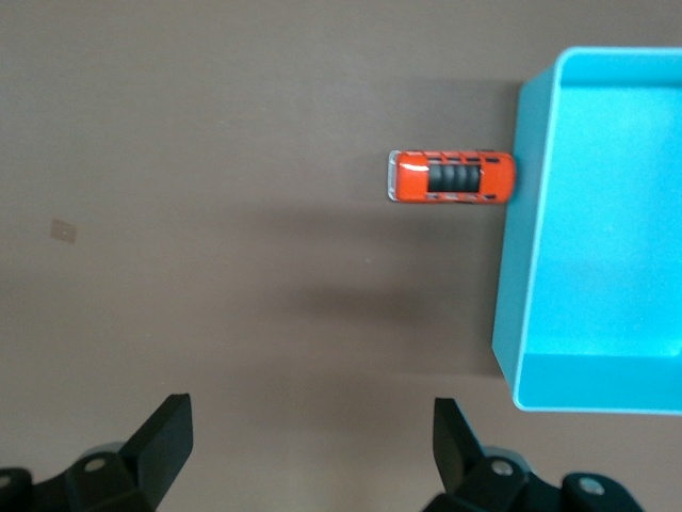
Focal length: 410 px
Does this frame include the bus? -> yes
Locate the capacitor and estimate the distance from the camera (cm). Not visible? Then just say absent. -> absent
